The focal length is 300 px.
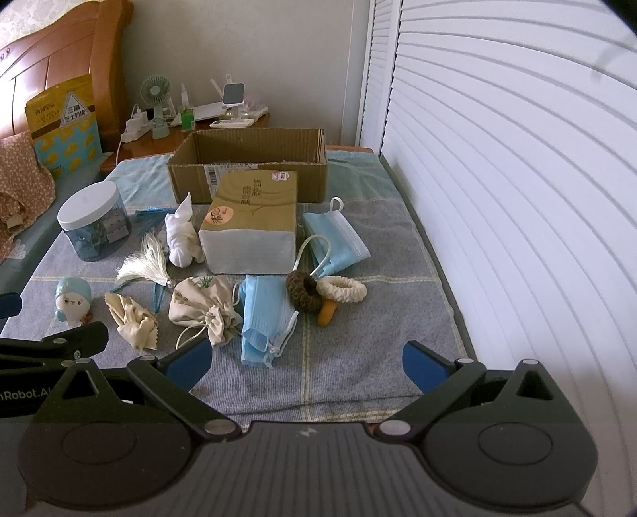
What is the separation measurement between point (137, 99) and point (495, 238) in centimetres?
123.5

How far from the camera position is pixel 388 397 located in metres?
0.220

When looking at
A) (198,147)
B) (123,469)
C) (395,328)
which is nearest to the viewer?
(123,469)

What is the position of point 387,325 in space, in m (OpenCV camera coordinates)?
(0.074, 0.048, 0.274)

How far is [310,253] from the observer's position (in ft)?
1.112

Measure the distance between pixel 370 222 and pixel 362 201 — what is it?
0.055 metres

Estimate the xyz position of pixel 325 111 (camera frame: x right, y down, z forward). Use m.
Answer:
(0.055, -0.612, 0.987)

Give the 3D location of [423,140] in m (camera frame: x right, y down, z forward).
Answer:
(0.167, -0.199, 0.383)

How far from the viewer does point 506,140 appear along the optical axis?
0.201 meters

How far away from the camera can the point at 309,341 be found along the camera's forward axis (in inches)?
10.27

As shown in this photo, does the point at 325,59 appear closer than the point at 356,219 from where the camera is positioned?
No

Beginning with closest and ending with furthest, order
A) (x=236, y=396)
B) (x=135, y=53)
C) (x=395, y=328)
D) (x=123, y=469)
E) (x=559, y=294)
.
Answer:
(x=123, y=469) < (x=559, y=294) < (x=236, y=396) < (x=395, y=328) < (x=135, y=53)

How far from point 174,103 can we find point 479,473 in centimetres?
122.9

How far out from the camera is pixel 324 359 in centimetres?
24.8

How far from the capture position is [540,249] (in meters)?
0.175

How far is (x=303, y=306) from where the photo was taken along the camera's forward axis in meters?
0.261

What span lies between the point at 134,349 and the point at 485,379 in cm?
28.0

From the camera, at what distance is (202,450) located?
0.155ft

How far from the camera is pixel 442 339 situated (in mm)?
263

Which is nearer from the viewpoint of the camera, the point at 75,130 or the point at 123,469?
the point at 123,469

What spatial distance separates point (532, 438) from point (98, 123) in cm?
117.0

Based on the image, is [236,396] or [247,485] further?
[236,396]

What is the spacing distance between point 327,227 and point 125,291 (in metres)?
0.242
